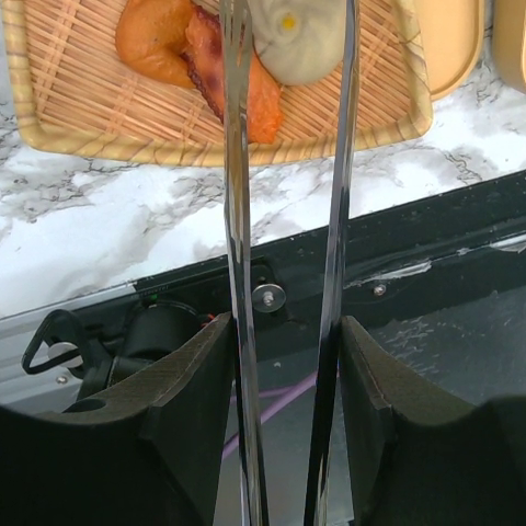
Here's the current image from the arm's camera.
lateral correction for the woven bamboo tray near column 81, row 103: 12.0 cm to the left
sensor-to-woven bamboo tray distance: 24.1 cm
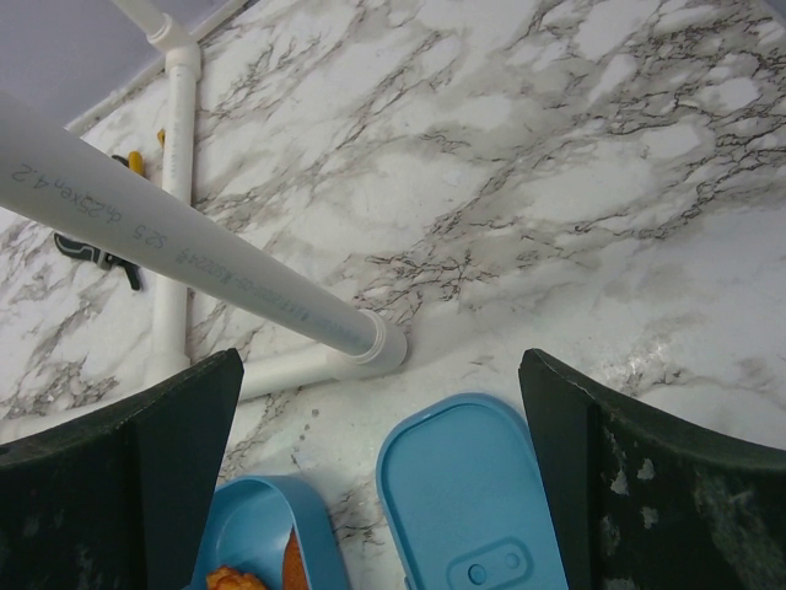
lateral correction for the blue lid near column 459, row 486: 4.3 cm to the right
sensor-to-blue lid near column 459, row 486 distance: 28.0 cm
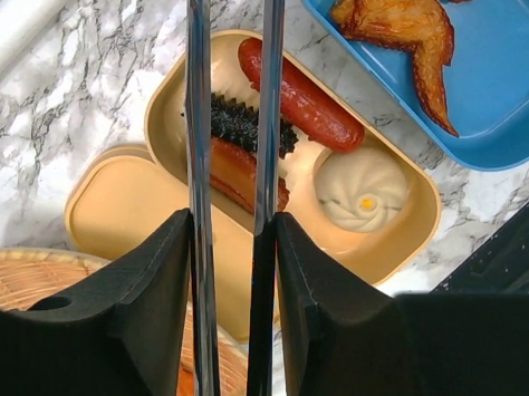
lateral correction for the woven tray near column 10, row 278: 17.1 cm to the left
sensor-to-woven tray distance: 31.8 cm
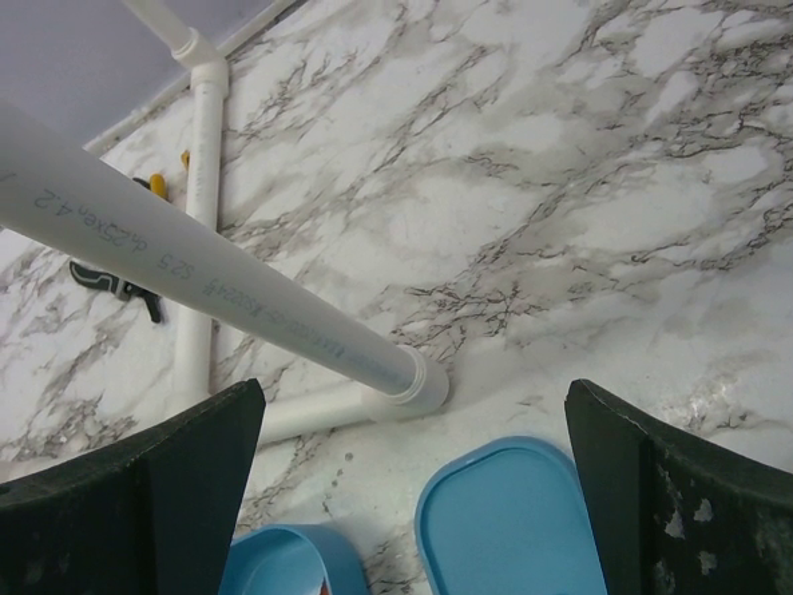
lateral correction for the blue lid near column 503, row 528: 4.4 cm to the right
sensor-to-blue lid near column 503, row 528 distance: 28.2 cm
